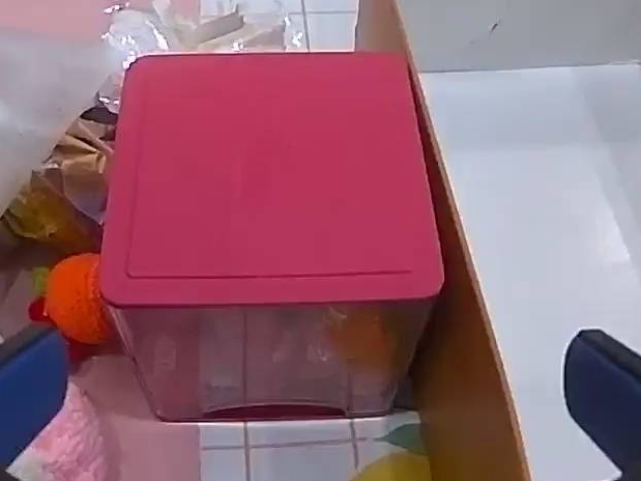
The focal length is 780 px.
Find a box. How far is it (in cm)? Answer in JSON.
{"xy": [269, 249], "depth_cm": 26.7}
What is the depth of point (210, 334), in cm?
27.1
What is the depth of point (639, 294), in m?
0.395
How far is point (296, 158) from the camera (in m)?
0.293
